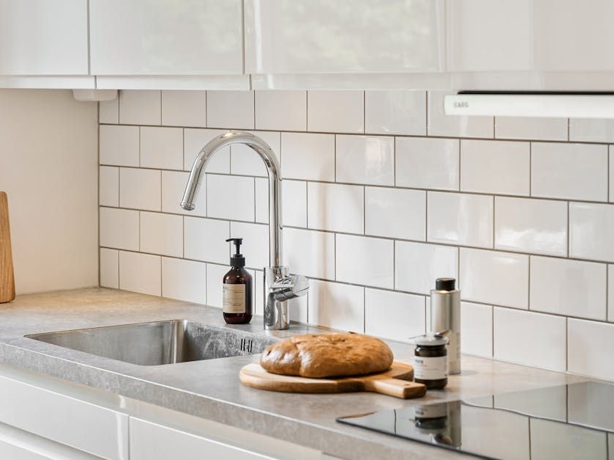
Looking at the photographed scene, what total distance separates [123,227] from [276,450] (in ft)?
4.83

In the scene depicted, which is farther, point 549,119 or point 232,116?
point 232,116

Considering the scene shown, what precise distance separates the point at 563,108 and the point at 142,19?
112 cm

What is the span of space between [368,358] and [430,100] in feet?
1.98

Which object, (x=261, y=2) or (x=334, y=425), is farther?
(x=261, y=2)

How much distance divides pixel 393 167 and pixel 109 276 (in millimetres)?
1157

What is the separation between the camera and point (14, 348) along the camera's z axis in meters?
2.41

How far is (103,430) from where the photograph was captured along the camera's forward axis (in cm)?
221

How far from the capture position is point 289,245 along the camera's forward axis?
2.71 m

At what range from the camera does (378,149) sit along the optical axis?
2459 millimetres

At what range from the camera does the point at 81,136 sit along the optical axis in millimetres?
3233

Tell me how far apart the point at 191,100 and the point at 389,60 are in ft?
3.54

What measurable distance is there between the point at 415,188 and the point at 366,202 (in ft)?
0.49

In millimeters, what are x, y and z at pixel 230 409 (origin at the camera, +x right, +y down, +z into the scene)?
(-127, 298, 1913)

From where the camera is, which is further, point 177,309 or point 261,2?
point 177,309

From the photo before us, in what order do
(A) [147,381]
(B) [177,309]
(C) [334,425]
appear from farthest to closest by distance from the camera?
(B) [177,309] > (A) [147,381] > (C) [334,425]

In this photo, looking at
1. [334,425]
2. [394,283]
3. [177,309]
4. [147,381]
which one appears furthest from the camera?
[177,309]

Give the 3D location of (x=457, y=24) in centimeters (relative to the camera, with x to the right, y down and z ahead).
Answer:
(24, -33, 185)

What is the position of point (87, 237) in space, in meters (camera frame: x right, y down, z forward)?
(-0.63, 0.02, 3.28)

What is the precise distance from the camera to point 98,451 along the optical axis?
7.32ft

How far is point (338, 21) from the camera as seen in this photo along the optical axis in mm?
2035

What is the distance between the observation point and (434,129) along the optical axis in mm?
2331

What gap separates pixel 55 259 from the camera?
321cm
